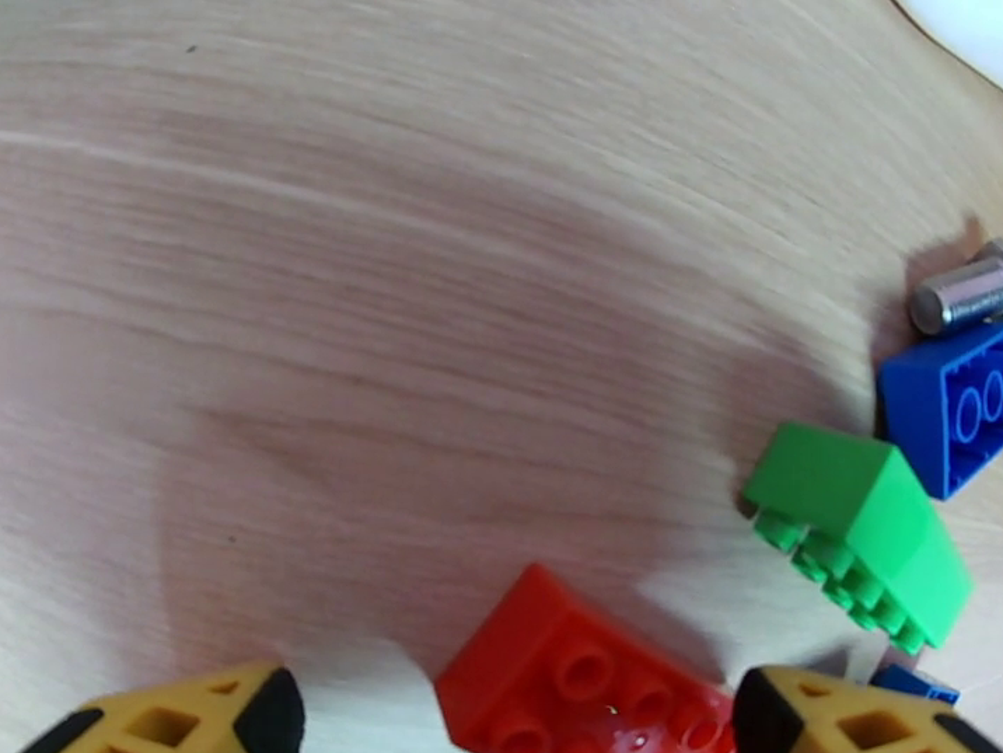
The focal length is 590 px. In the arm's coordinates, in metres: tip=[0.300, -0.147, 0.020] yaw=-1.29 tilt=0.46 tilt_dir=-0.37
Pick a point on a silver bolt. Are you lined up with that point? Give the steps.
Silver bolt: pixel (971, 290)
Spot straight below the gripper: (527, 702)
Gap right in the image ≈ 0.120 m
Gap up in the image ≈ 0.078 m
Image right, in the arm's axes = (cos(yaw), sin(yaw)) = (cos(-1.29), sin(-1.29)) = (0.277, -0.961)
Image up, in the arm's axes = (-sin(yaw), cos(yaw)) = (0.961, 0.277)
Move = gap right × image right + gap up × image up = 0.120 × (0.277, -0.961) + 0.078 × (0.961, 0.277) = (0.108, -0.094) m
Target = tip + move = (0.300, -0.147) + (0.108, -0.094) = (0.408, -0.241) m
Distance to move = √(0.108² + (-0.094)²) = 0.143 m
Lined up (within 0.02 m)? 0.143 ≥ 0.02, so no
